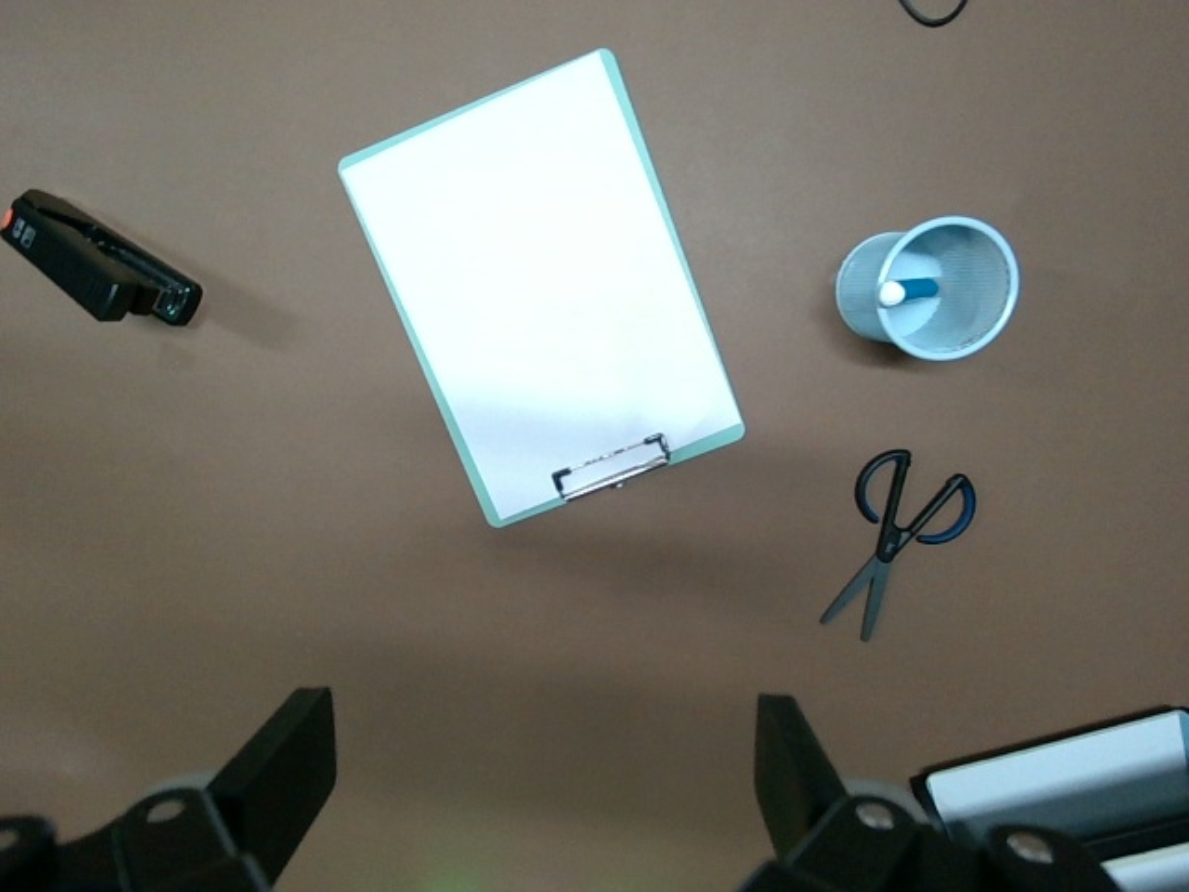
1. need width of the clipboard at (513, 214)
Report lengths in mm.
About 219 mm
2. If I'm looking through this camera, how far away is the clipboard at (513, 214)? Report lengths in mm.
About 544 mm
3. How long is the clipboard at (513, 214) physically? Report lengths in mm.
About 309 mm
4. What is the distance between the camera and the marker at (898, 288)? Report lengths in mm.
About 434 mm
